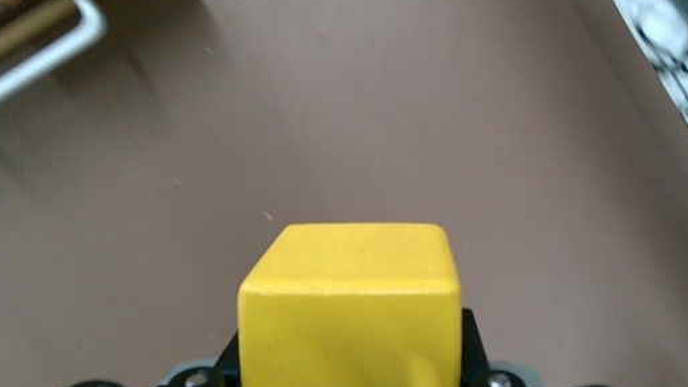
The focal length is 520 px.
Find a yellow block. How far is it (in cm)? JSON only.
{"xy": [350, 316], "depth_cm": 11.7}
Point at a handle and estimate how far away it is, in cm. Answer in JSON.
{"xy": [90, 30], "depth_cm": 40.9}
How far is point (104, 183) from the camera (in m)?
0.55
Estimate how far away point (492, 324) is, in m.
0.59
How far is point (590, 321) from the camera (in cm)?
59.7
